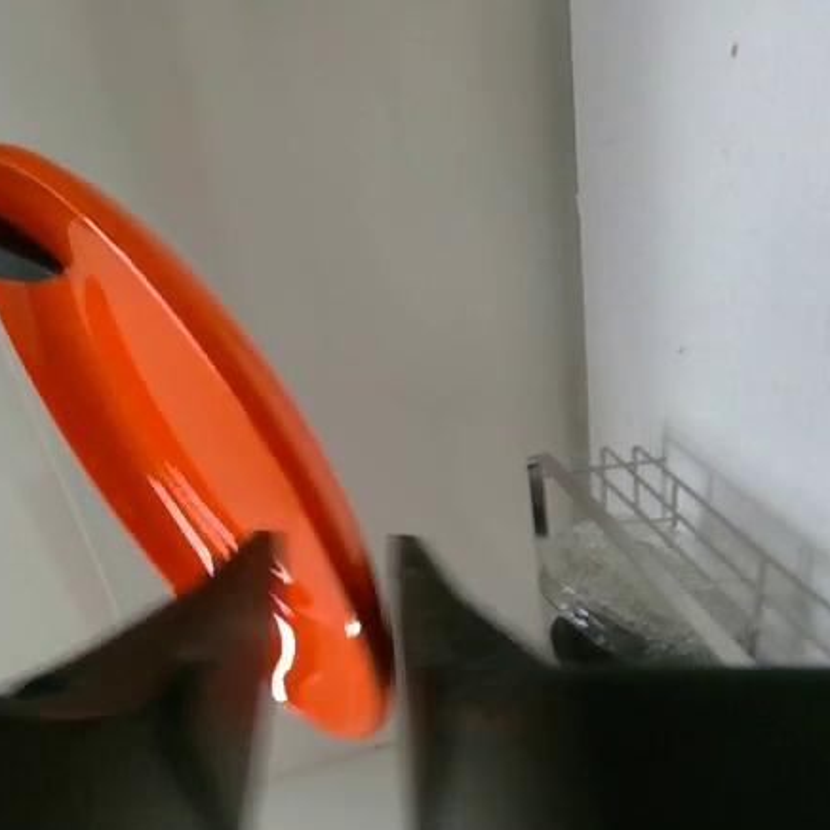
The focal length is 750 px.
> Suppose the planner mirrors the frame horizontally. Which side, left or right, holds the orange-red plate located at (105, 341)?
right
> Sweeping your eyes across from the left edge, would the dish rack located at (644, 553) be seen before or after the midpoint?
after
